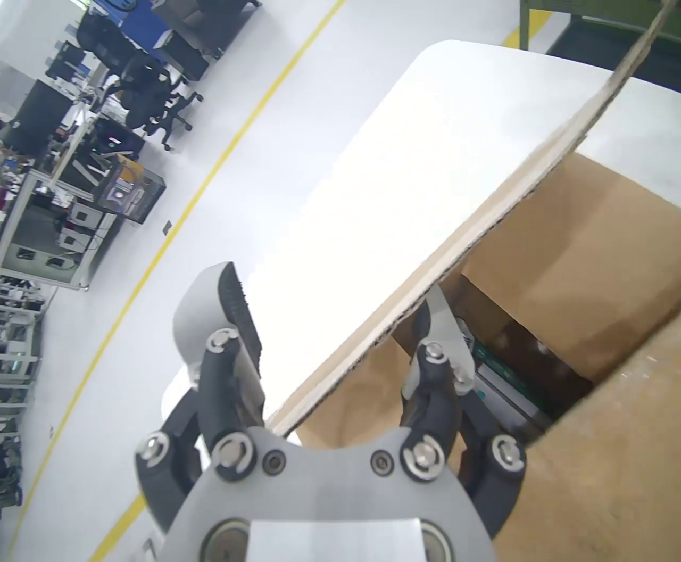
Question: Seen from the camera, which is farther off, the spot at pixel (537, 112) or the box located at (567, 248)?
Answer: The spot at pixel (537, 112) is the more distant one.

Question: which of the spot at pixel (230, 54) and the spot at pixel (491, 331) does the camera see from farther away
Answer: The spot at pixel (230, 54) lies farther out.

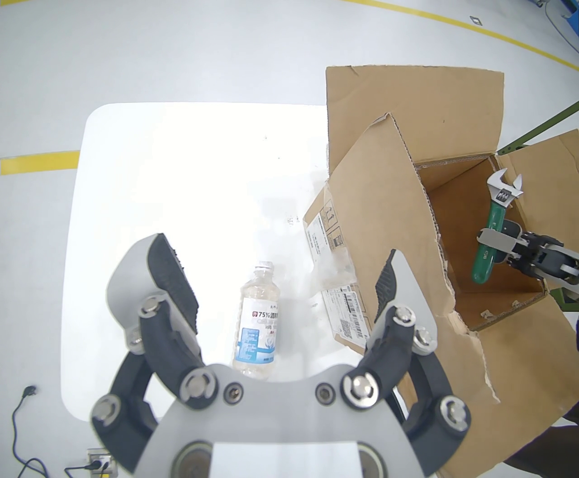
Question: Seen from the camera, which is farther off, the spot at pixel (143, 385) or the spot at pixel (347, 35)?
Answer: The spot at pixel (347, 35) is the more distant one.

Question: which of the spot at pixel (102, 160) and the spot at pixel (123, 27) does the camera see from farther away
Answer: The spot at pixel (123, 27) lies farther out.

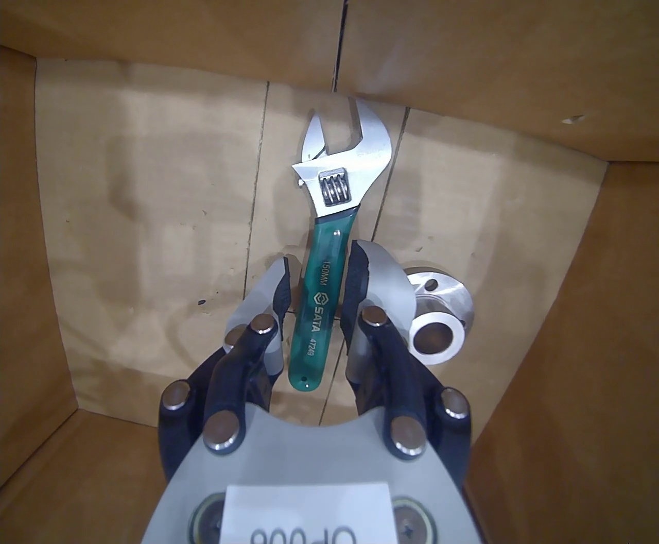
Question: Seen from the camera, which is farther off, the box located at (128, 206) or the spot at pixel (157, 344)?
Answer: The spot at pixel (157, 344) is the more distant one.

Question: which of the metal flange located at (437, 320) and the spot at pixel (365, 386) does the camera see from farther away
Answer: The metal flange located at (437, 320) lies farther out.

